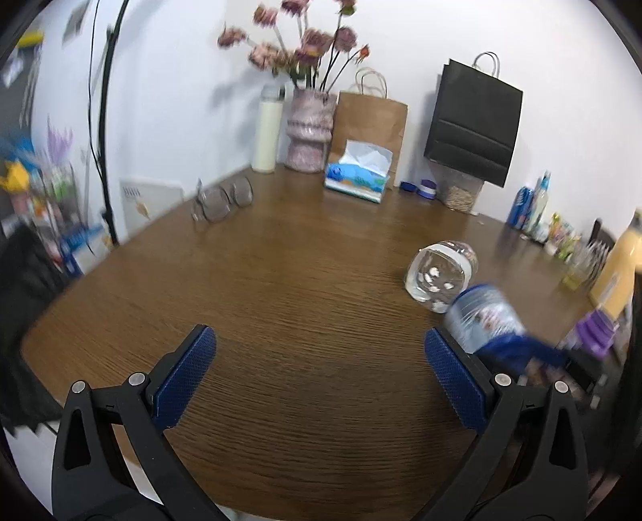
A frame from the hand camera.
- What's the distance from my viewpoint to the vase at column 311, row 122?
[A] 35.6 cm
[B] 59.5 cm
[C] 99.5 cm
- B
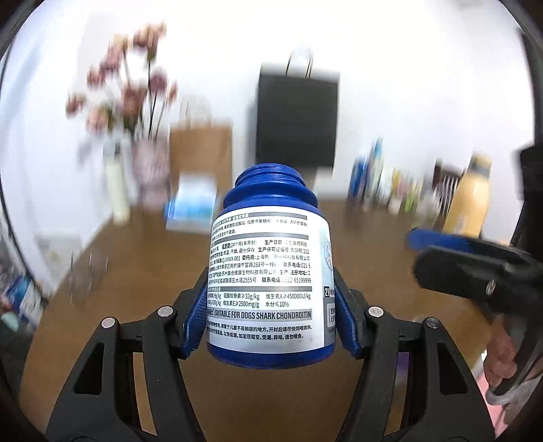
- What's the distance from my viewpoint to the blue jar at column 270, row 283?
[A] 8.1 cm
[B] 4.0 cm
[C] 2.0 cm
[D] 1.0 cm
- A
